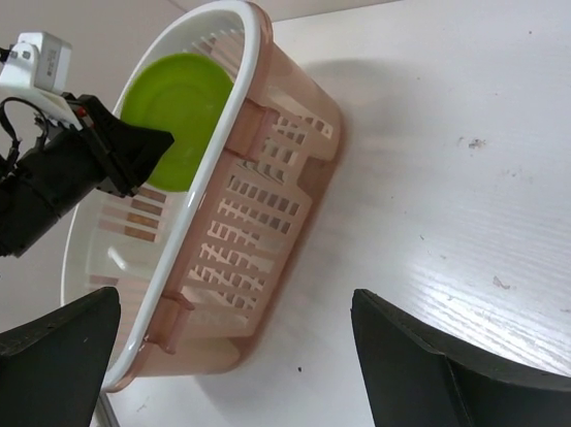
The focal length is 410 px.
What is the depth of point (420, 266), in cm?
34.2
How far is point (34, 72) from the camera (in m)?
0.30
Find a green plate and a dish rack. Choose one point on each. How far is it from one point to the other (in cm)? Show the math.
Green plate: pixel (180, 95), depth ≈ 44.3 cm
Dish rack: pixel (193, 260), depth ≈ 35.4 cm
Gap in the image plane ≈ 17.9 cm
Depth gap = 44.3 - 35.4 = 8.9 cm
Distance = √(gap in the image plane² + depth gap²) = √(17.9² + 8.9²) = 20.0 cm
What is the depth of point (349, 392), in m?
0.36
